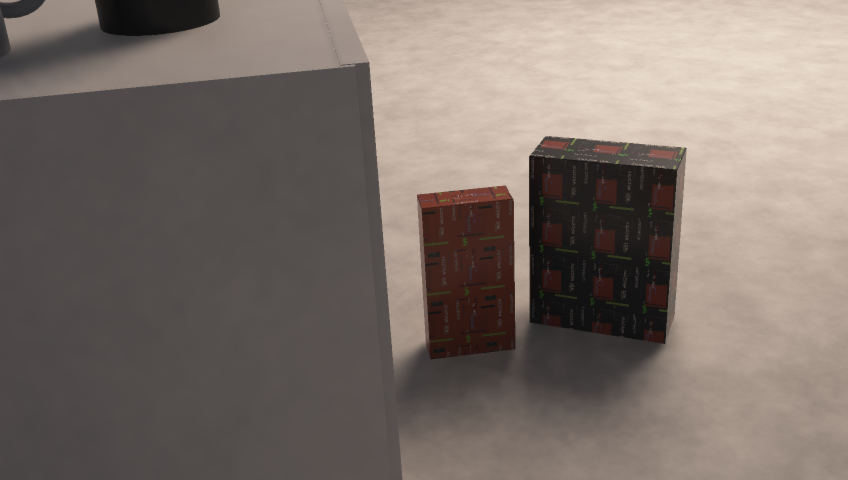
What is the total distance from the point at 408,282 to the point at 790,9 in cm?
163.6

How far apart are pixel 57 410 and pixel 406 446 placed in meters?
0.409

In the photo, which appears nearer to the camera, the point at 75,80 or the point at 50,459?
the point at 75,80

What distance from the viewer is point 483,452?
91.9 centimetres

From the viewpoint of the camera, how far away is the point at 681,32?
2266 mm

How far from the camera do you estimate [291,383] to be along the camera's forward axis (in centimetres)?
61.7

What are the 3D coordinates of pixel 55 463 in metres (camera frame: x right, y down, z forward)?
(-0.236, 0.143, 0.614)

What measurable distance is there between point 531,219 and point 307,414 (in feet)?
1.638

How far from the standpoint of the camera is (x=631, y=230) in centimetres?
102.7

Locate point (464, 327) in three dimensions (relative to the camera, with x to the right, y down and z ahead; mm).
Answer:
(45, 96, 1056)

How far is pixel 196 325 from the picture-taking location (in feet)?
1.928

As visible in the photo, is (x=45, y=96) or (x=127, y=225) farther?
(x=127, y=225)

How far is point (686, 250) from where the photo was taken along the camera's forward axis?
1.271 metres

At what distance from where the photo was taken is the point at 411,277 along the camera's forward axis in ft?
4.081

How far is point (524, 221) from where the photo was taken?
1378 millimetres

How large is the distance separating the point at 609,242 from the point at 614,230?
0.016 metres

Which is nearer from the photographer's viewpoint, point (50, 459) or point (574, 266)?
point (50, 459)
